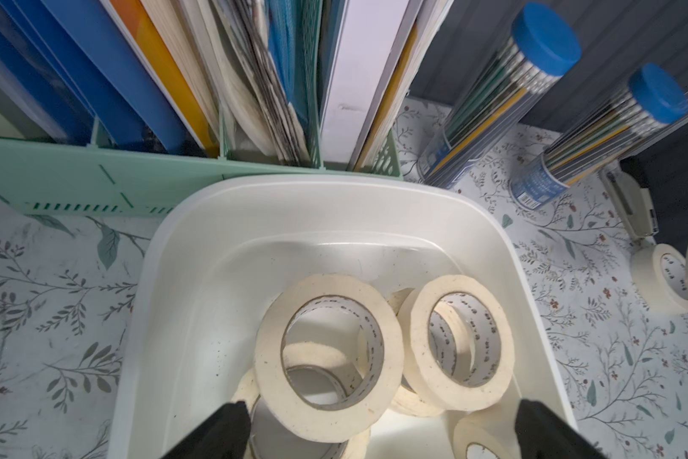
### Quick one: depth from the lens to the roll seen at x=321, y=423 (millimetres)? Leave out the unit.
199

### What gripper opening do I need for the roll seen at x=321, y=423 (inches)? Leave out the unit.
4.4

